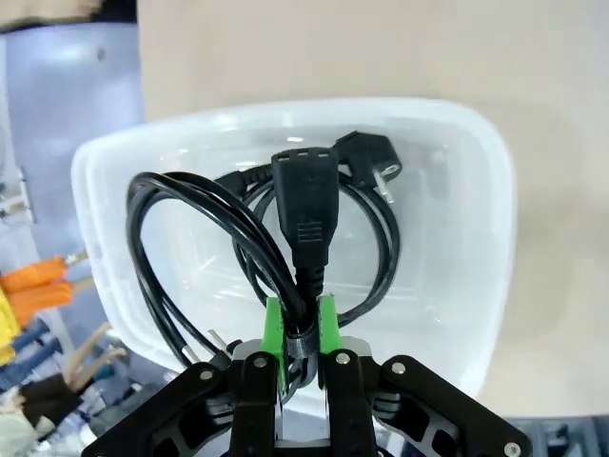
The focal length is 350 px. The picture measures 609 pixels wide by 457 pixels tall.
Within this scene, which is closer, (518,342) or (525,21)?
(525,21)

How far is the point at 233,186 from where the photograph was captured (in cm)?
26.9

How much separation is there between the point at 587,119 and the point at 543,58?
0.06 meters

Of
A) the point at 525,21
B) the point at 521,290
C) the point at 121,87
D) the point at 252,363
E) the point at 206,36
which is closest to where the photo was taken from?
the point at 252,363

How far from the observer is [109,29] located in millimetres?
1377

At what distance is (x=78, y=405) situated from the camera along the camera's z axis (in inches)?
72.95

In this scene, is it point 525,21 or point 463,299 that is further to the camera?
point 463,299

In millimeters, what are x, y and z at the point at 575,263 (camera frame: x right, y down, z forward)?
(234, 25, 231)

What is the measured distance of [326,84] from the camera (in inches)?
10.50

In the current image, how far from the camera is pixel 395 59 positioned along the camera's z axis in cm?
24.0

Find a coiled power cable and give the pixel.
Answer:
(304, 219)

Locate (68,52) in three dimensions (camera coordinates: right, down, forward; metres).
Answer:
(-1.437, -1.110, 1.545)

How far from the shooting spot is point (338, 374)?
0.321 feet

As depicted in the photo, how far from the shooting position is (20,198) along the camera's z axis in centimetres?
226.2

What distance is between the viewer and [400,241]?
27.7 centimetres

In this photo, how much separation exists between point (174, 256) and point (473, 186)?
1.013 ft

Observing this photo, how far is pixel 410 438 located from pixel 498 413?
1.000 feet

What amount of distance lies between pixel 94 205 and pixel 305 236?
0.793 feet
